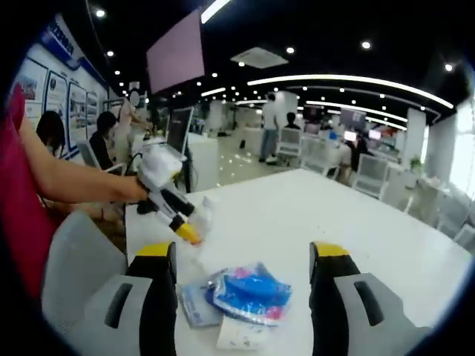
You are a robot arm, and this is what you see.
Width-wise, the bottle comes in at 1.7 in.
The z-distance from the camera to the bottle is 11.5 in.
